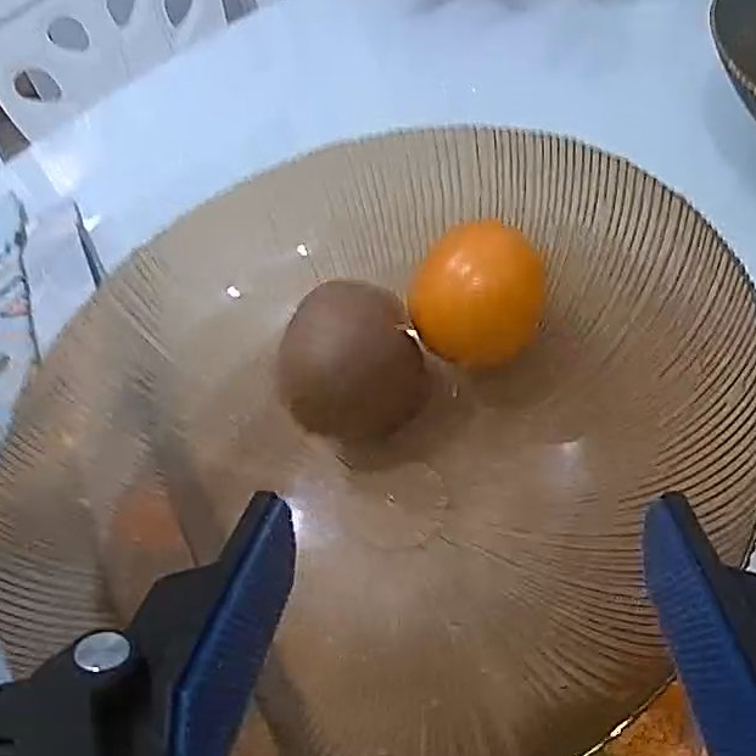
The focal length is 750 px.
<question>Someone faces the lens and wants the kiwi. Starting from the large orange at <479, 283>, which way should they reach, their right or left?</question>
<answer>Right</answer>
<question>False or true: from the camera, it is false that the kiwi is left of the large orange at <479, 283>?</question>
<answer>False</answer>
